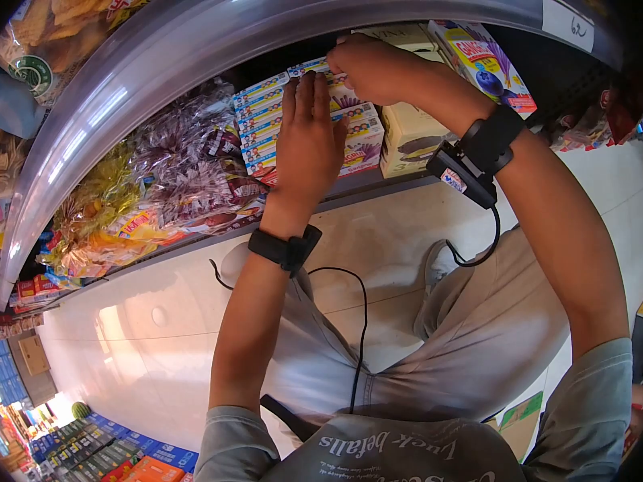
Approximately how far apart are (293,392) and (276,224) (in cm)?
26.1

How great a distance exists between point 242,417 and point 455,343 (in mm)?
257

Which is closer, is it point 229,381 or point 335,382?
point 229,381

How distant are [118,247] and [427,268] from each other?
75.9 cm

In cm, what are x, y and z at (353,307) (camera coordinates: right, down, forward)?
(8.6, 17.5, 63.4)

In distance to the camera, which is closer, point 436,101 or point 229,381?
point 436,101

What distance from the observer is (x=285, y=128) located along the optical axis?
0.254 metres

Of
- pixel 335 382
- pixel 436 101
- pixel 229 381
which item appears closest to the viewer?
pixel 436 101

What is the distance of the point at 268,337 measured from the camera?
0.857 feet

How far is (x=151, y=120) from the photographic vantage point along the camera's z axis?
0.936ft

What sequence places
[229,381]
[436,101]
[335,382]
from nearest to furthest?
[436,101] → [229,381] → [335,382]

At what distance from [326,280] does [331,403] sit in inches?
14.48

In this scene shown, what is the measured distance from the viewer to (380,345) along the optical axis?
0.623 m

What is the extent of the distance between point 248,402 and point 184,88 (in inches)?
11.53

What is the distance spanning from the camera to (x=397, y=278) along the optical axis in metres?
0.619

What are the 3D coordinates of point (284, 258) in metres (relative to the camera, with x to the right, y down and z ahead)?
(-0.037, 0.017, 0.247)

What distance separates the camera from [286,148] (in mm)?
252

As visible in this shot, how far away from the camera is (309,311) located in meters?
0.402

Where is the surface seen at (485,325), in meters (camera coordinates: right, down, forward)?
(0.184, 0.093, 0.221)

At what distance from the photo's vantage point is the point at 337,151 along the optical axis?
0.862 feet

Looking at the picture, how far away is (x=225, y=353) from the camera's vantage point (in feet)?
0.764

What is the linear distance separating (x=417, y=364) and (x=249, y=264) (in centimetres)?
25.9
